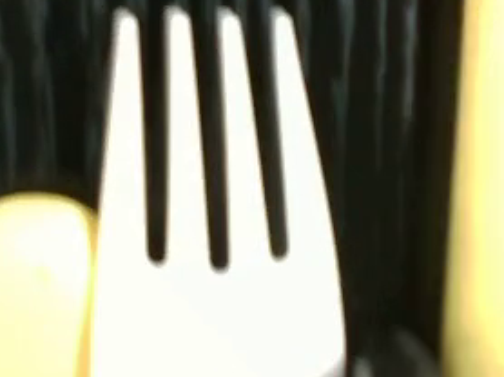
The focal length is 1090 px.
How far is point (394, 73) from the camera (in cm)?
11.2
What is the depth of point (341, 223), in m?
0.115
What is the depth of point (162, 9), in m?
0.112
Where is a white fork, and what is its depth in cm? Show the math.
Pixel: (216, 305)
Endpoints: (96, 281), (339, 281)
Size in pixels = 339 - 96 = 243 px
True size ≈ 2.5 cm
Depth = focal length * true size / size in pixels = 1090 * 2.5 / 243 = 11.2 cm
